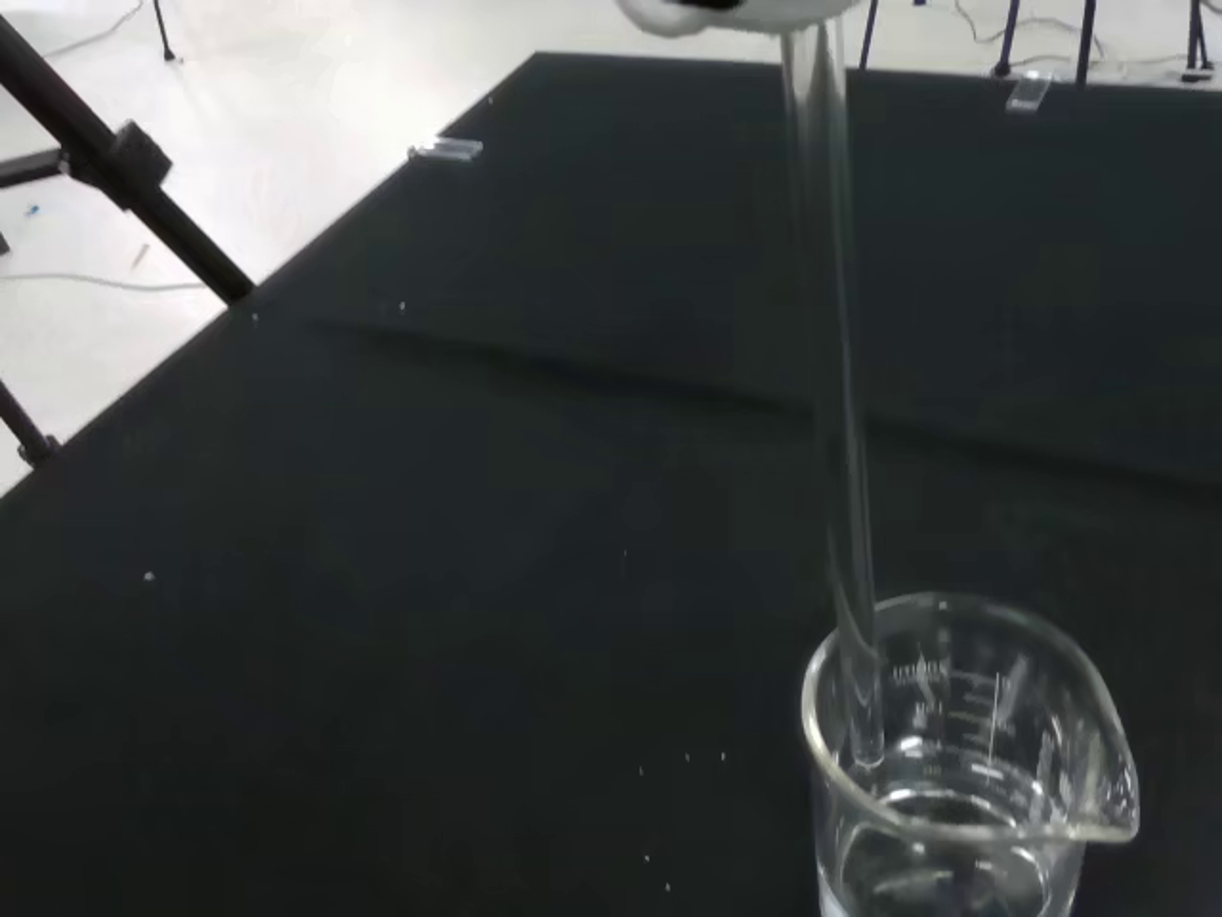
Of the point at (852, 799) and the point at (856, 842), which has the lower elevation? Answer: The point at (856, 842)
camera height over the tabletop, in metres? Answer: ~0.318 meters
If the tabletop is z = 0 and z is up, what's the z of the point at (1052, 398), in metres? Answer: ~0.000 meters
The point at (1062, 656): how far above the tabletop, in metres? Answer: ~0.094 meters
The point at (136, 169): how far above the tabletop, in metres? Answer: ~0.067 meters
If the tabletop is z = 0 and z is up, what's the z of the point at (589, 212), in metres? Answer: ~0.000 meters
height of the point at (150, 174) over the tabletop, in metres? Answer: ~0.062 meters
